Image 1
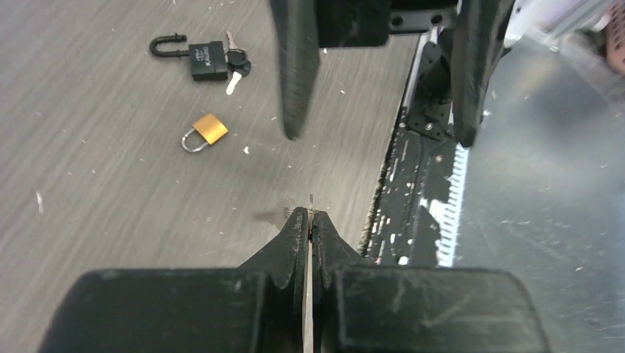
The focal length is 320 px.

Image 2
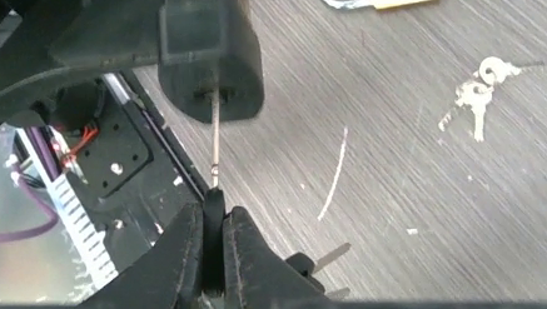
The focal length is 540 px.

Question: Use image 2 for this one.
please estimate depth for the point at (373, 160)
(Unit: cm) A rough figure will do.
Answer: 44 cm

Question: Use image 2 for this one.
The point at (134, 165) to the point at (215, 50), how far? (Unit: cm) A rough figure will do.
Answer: 38 cm

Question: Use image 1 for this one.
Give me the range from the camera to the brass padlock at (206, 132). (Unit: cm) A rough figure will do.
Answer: 42 cm

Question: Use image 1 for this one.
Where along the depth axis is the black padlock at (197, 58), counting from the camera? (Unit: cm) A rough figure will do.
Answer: 44 cm

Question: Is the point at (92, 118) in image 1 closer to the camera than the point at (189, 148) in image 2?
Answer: Yes

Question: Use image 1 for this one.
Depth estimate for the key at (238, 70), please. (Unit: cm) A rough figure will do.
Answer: 47 cm

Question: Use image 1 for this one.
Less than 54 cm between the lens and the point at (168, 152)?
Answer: Yes

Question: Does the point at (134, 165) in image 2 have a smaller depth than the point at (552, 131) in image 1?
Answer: Yes

